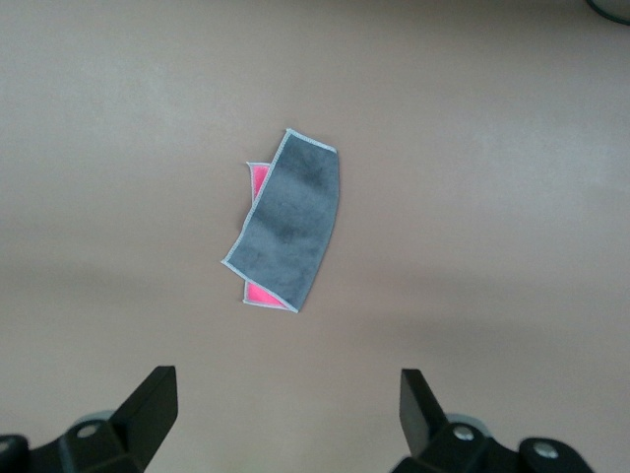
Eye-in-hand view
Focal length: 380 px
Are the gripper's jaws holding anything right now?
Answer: No, they are empty.
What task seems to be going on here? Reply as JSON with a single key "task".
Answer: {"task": "folding or unfolding a cloth"}
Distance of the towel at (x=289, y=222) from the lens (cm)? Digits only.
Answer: 56.6
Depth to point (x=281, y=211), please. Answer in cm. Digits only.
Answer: 56.3
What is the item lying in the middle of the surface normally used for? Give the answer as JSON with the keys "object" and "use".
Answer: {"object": "cloth", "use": "wiping and cleaning surfaces"}
